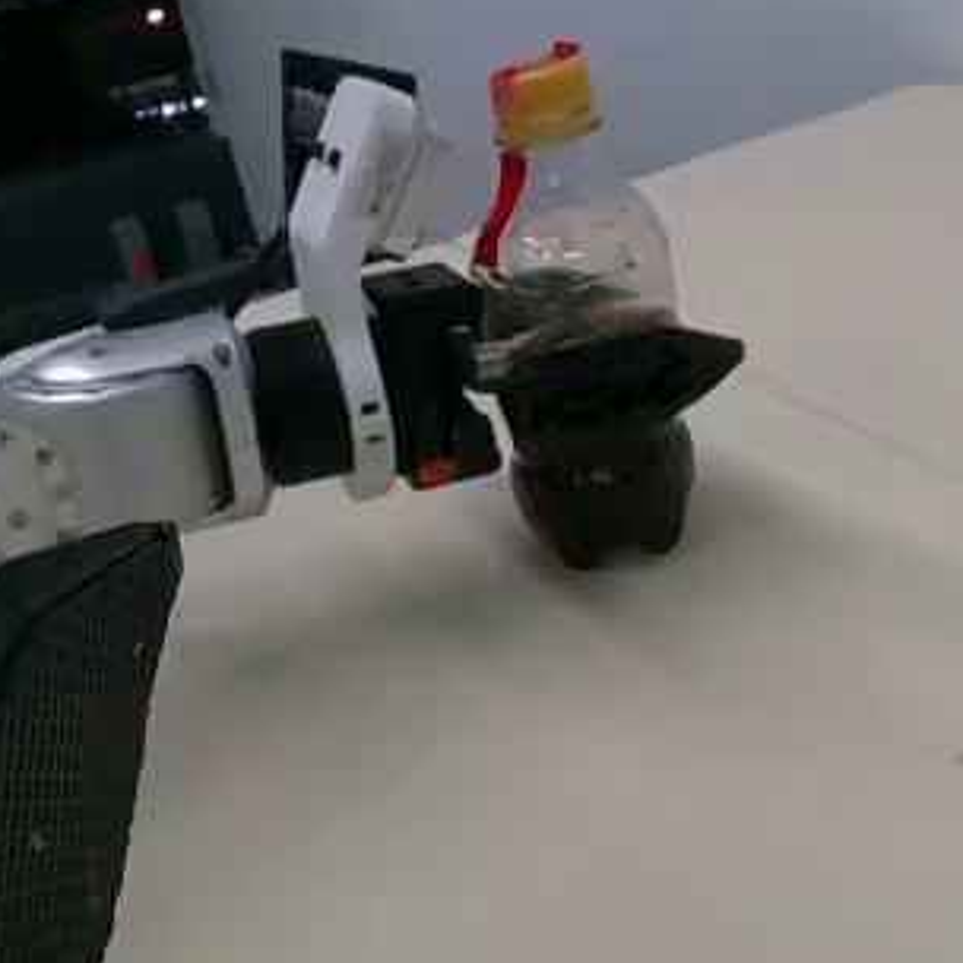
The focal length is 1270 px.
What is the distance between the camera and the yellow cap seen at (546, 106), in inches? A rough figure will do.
The depth is 15 in.
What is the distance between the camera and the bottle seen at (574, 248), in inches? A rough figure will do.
The depth is 15 in.
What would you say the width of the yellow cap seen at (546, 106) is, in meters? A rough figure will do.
Best guess: 0.03 m.
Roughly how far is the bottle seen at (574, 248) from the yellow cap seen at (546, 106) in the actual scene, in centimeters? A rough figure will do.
The distance is about 4 cm.
